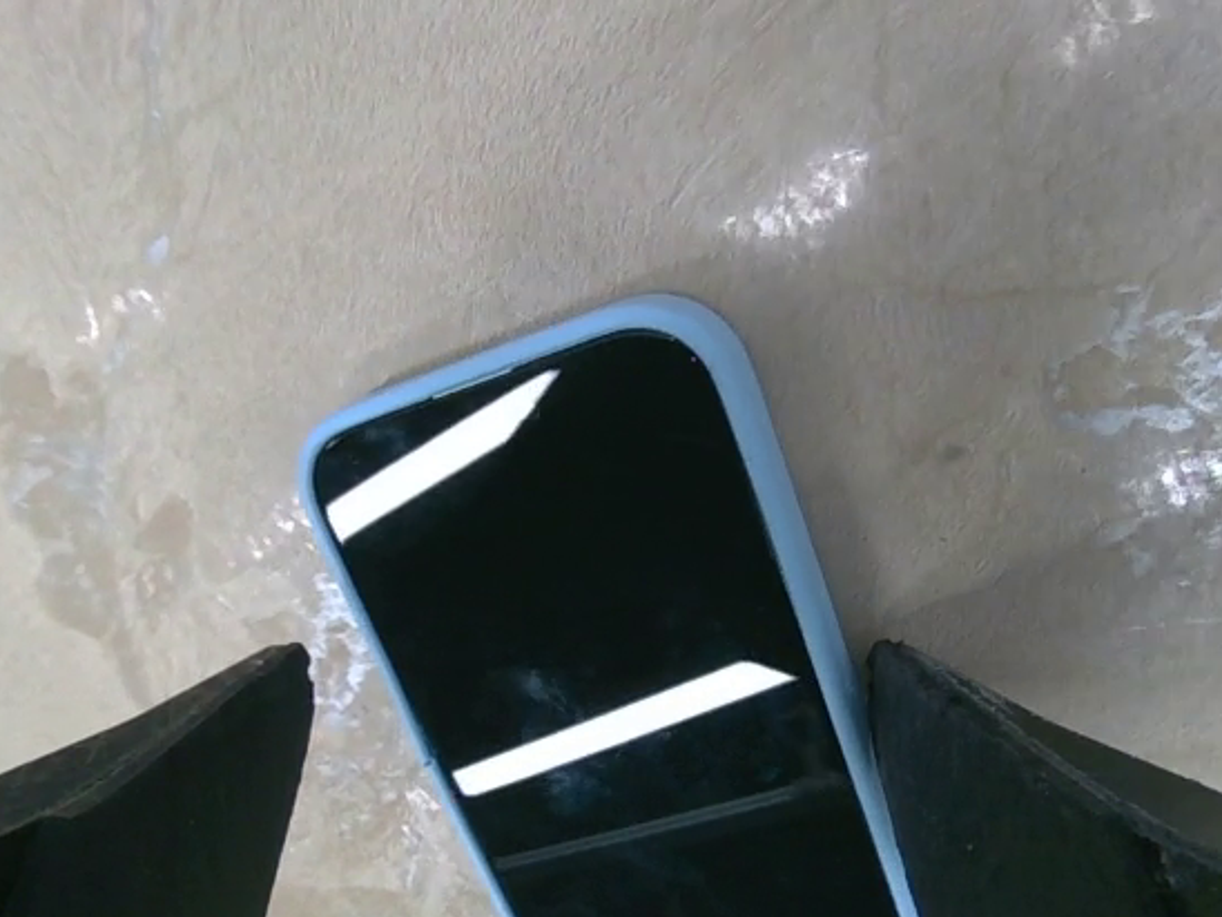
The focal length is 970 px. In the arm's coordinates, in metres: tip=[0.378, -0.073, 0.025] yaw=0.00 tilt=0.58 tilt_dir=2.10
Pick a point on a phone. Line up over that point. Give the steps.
Phone: at (551, 503)
Where the gripper would land: (593, 701)
Offset right in the image ≈ -0.006 m
Offset up in the image ≈ 0.033 m
Image right, in the arm's axes = (cos(yaw), sin(yaw)) = (cos(0.00), sin(0.00)) = (1.000, 0.000)
Image up, in the arm's axes = (-sin(yaw), cos(yaw)) = (0.000, 1.000)
Move = offset right * image right + offset up * image up = -0.006 * (1.000, 0.000) + 0.033 * (0.000, 1.000) = (-0.006, 0.033) m
Goal = tip + move = (0.378, -0.073) + (-0.006, 0.033) = (0.372, -0.040) m
Length of the move = sqrt((-0.006)^2 + 0.033^2) = 0.034 m
Already lined up (within 0.02 m)? 0.034 >= 0.02, so no
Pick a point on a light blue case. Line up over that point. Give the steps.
Light blue case: at (663, 313)
Where the gripper would land: (593, 701)
Offset right in the image ≈ 0.010 m
Offset up in the image ≈ 0.060 m
Image right, in the arm's axes = (cos(yaw), sin(yaw)) = (cos(0.00), sin(0.00)) = (1.000, 0.000)
Image up, in the arm's axes = (-sin(yaw), cos(yaw)) = (0.000, 1.000)
Move = offset right * image right + offset up * image up = 0.010 * (1.000, 0.000) + 0.060 * (0.000, 1.000) = (0.010, 0.060) m
Goal = tip + move = (0.378, -0.073) + (0.010, 0.060) = (0.388, -0.013) m
Length of the move = sqrt(0.010^2 + 0.060^2) = 0.061 m
Already lined up (within 0.02 m)? 0.061 >= 0.02, so no
